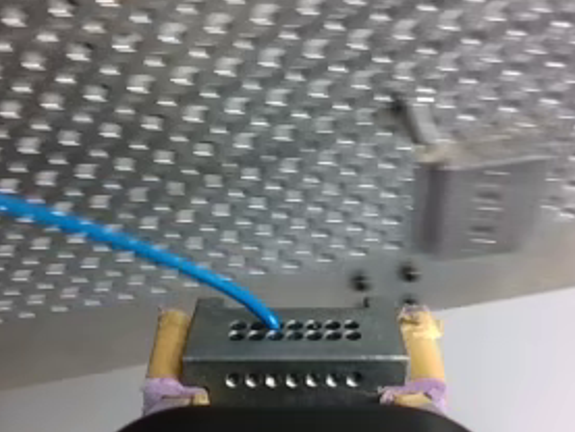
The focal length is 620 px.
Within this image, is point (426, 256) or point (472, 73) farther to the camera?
point (426, 256)

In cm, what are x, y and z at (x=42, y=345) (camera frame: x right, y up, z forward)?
(-15.4, -8.2, 39.2)

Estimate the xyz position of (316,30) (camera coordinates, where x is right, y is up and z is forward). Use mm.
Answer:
(13, 81, 276)

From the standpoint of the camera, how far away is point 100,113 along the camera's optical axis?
0.292 m

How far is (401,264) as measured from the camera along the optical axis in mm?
370

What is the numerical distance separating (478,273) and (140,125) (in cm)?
21.8

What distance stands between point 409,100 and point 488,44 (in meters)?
0.042

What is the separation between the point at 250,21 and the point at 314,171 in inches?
3.38

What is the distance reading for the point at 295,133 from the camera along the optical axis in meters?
0.308

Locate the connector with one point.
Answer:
(293, 360)

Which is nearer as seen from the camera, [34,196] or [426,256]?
[34,196]

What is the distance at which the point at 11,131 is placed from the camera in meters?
0.295

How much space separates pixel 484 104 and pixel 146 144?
0.166 m

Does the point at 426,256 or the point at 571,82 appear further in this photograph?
the point at 426,256

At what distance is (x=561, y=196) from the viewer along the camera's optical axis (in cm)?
35.0

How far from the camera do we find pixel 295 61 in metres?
0.284

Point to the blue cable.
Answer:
(55,219)

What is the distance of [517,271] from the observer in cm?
38.4

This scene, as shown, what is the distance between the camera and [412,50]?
0.285 meters

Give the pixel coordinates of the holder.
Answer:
(480, 202)
